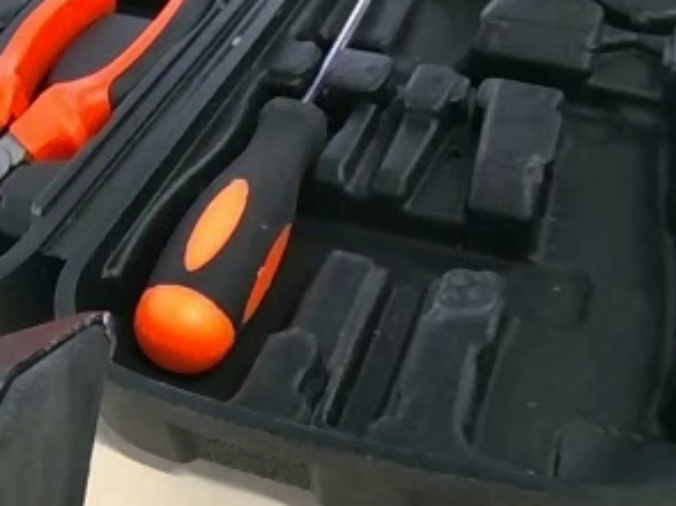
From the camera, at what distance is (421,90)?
24.7 cm

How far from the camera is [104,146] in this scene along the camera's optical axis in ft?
0.73

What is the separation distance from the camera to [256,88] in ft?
0.82

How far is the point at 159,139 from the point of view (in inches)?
8.78

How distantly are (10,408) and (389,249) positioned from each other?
0.16 meters

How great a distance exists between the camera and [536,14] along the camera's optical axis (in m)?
0.28

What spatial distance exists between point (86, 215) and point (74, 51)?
3.48 inches

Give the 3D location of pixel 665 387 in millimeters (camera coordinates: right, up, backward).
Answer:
(70, -29, -193)

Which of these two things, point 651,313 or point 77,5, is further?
point 77,5

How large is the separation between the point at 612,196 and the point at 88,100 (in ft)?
0.46

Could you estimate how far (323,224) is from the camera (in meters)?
0.23

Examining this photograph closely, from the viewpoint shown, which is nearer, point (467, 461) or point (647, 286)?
point (467, 461)

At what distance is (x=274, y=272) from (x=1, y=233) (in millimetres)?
66

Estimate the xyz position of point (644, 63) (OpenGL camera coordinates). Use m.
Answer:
(0.092, 0.057, -0.274)

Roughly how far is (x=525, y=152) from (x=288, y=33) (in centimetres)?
8.5

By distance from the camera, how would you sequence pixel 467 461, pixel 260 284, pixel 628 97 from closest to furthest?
pixel 467 461
pixel 260 284
pixel 628 97

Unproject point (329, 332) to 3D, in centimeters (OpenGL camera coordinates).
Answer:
(-0.2, -1.7, -19.7)

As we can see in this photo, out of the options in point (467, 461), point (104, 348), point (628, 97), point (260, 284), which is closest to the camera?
point (104, 348)

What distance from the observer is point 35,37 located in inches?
10.38

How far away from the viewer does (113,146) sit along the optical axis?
22.0cm

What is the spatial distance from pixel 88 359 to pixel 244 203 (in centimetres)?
11.4

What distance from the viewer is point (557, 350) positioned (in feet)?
0.67

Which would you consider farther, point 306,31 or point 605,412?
point 306,31
